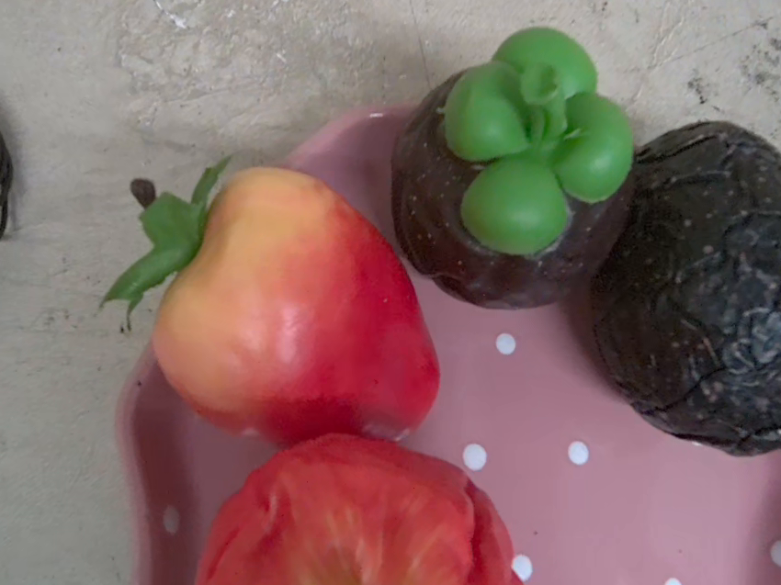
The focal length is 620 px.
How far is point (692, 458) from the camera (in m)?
0.186
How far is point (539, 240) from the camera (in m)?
0.136
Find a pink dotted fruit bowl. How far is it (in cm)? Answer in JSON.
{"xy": [669, 541], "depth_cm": 18.0}
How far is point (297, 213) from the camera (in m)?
0.132
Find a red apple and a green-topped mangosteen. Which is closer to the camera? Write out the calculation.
Red apple: pixel (351, 522), depth ≈ 10.3 cm
Green-topped mangosteen: pixel (516, 147), depth ≈ 13.5 cm
Compare the depths: 10.3 < 13.5
Closer to the camera: red apple
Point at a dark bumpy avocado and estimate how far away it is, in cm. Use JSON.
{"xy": [718, 285], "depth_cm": 13.9}
